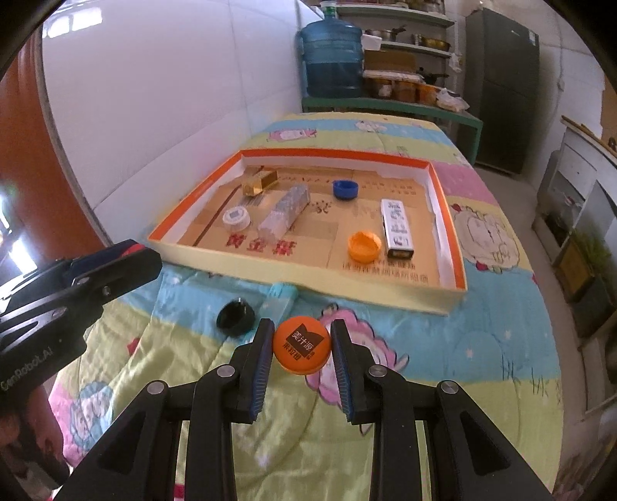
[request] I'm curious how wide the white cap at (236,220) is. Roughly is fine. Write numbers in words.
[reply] Twenty-nine millimetres.
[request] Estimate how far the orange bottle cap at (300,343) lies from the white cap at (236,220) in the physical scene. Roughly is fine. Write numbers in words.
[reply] One hundred seventy-three millimetres.
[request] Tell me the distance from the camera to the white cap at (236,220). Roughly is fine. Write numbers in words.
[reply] Two hundred forty-five millimetres.
